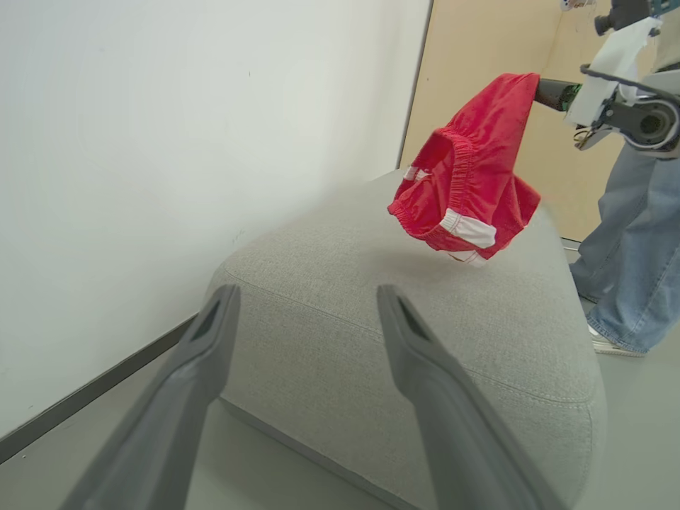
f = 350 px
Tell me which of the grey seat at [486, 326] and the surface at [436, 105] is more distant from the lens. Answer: the surface at [436, 105]
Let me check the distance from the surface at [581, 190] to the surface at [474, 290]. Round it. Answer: around 173 cm
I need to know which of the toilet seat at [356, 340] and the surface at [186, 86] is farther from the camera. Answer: The camera can't see the toilet seat from here.
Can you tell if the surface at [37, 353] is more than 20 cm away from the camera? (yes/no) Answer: yes
